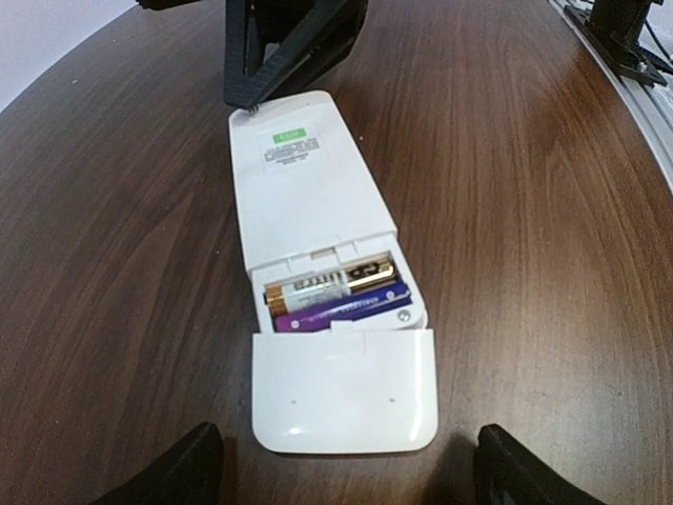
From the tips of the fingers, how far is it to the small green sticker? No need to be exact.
5 in.
